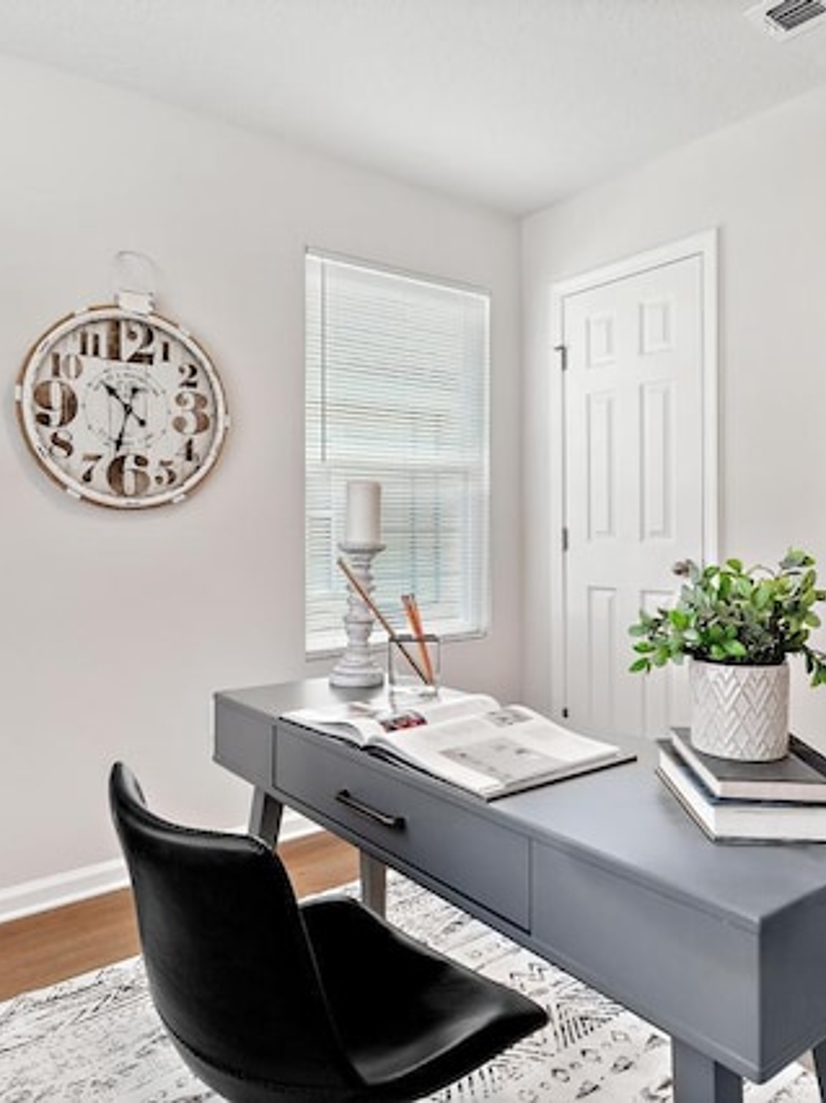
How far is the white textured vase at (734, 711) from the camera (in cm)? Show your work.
Opposite edges: (740, 664), (740, 762)
Physical size ~ 13.6 cm
Size in the image = 762 - 664 = 98 px
Focal length ~ 820 px
Distance from the camera = focal length * physical size / size in the image = 820 * 13.6 / 98 = 113.8 cm
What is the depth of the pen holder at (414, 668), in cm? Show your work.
Opposite edges: (397, 631), (430, 702)
Physical size ~ 17.4 cm
Size in the image = sqrt((430 - 397)**2 + (702 - 631)**2) = 78 px
Distance from the camera = focal length * physical size / size in the image = 820 * 17.4 / 78 = 182.9 cm
